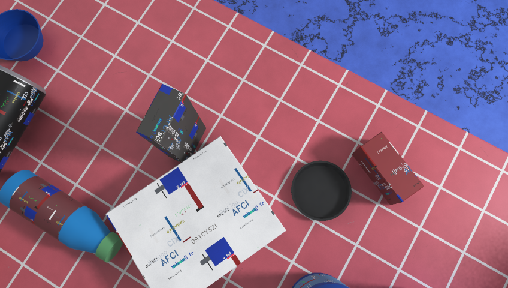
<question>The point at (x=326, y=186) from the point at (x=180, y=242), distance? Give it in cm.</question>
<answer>17.6</answer>
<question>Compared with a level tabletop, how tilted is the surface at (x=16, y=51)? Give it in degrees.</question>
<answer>0</answer>
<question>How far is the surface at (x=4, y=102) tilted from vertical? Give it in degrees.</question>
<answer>52</answer>
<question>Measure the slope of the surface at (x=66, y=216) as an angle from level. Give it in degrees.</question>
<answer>17</answer>
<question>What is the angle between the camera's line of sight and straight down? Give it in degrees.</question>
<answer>12</answer>
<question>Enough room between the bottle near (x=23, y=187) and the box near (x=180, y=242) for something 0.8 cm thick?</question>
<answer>Nope</answer>
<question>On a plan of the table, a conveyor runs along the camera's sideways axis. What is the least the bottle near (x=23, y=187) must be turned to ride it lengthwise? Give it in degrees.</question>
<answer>30</answer>
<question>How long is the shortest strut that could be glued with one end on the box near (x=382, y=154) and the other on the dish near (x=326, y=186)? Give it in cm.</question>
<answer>2.2</answer>
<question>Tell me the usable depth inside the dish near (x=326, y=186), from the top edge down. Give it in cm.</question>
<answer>0.9</answer>
